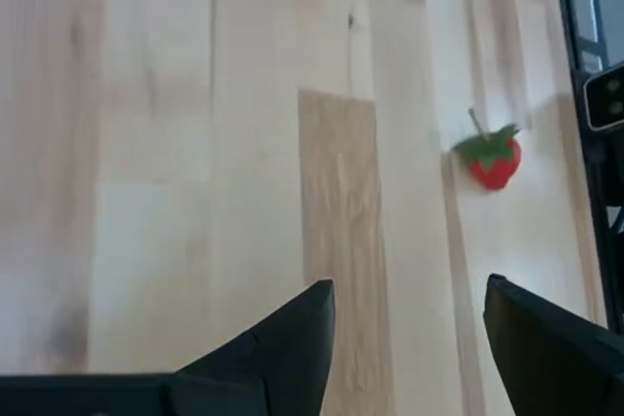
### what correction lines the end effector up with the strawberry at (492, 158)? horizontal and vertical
It needs 0.061 metres to the right and 0.013 metres up.

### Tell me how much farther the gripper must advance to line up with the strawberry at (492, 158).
The strawberry at (492, 158): 0.138 metres.

